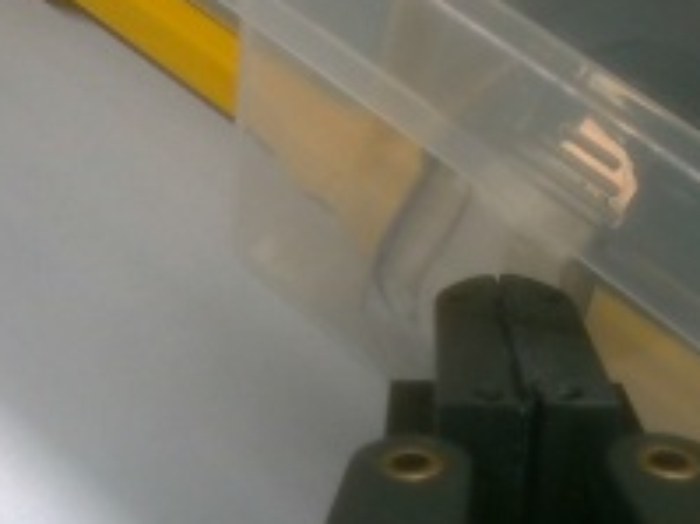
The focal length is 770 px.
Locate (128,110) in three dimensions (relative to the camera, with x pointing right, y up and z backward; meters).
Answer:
(-0.058, 0.040, -0.211)

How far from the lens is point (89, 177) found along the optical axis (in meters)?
0.195

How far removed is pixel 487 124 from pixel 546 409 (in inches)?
1.14

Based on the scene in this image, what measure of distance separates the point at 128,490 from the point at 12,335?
43mm

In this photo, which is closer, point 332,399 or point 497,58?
point 497,58

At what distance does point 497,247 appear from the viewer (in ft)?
0.305

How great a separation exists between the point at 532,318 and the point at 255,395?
3.56 inches

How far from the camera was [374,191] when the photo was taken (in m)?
0.101

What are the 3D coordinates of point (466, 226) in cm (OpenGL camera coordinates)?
(1.4, 0.4, -9.3)

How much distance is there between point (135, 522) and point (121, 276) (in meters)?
0.057

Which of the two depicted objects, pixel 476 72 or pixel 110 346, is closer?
pixel 476 72

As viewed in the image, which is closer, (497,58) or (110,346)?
(497,58)

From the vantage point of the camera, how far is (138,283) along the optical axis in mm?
178

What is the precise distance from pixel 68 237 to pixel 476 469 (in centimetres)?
13.4

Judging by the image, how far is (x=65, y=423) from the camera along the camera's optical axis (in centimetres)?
15.5

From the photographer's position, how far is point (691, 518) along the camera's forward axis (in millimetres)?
59

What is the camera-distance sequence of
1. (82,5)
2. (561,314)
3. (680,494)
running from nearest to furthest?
1. (680,494)
2. (561,314)
3. (82,5)

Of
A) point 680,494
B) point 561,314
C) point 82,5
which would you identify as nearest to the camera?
point 680,494

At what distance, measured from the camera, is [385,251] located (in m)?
0.110

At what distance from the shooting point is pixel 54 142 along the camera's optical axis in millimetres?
200

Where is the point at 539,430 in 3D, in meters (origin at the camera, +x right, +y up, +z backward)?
(0.019, -0.017, -0.074)

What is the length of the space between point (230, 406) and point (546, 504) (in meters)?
0.100

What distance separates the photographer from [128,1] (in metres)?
0.205
